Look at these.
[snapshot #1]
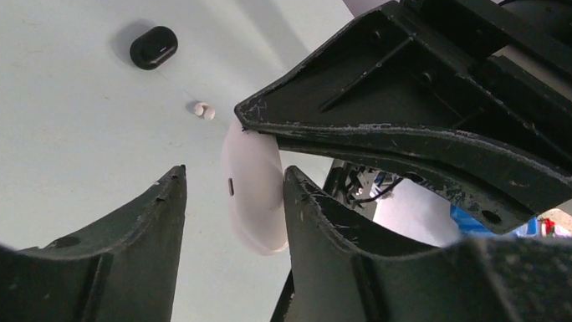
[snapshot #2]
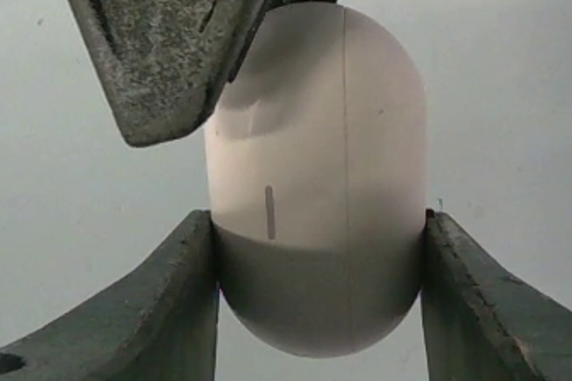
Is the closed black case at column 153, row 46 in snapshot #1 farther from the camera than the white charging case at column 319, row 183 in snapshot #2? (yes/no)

Yes

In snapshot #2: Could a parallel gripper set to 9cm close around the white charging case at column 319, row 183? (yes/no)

Yes

